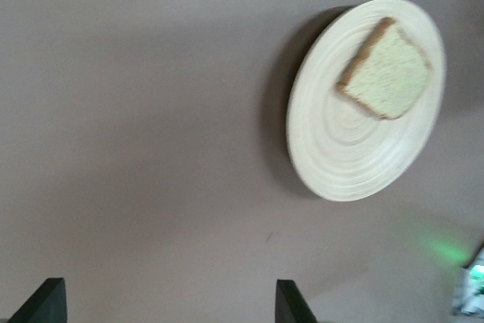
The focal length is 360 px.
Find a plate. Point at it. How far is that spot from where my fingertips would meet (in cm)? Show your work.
Where the fingertips would meet: at (170, 300), depth ≈ 16.4 cm
Plate: at (338, 148), depth ≈ 56.2 cm
Forward = object depth − fingertip depth = 56.2 − 16.4 = 39.8 cm
Right of the fingertips ≈ 24.0 cm
Down from the fingertips ≈ -9.0 cm
Total distance = √(forward² + right² + down²) = √(39.8² + 24.0² + (-9.0)²) = 47.3 cm
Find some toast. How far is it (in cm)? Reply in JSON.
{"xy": [386, 71], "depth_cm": 51.9}
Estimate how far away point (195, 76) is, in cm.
44.7
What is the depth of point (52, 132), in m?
0.398
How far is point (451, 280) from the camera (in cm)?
88.6
